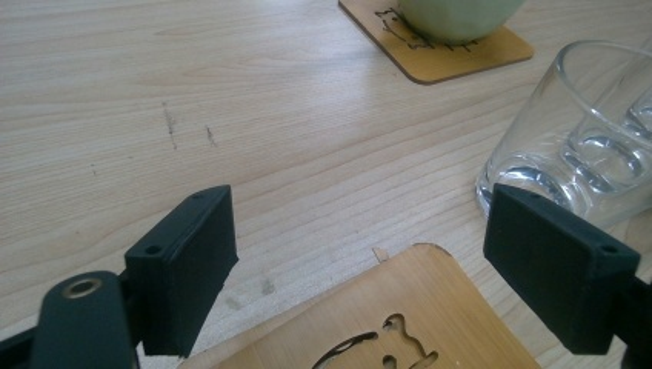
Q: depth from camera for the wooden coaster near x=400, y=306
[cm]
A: 14.8
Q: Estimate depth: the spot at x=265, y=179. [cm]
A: 18.9
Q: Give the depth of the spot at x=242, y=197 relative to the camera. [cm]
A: 18.0
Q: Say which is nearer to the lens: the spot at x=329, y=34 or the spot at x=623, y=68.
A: spot at x=623, y=68
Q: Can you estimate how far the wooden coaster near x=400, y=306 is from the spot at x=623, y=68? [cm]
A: 16.4
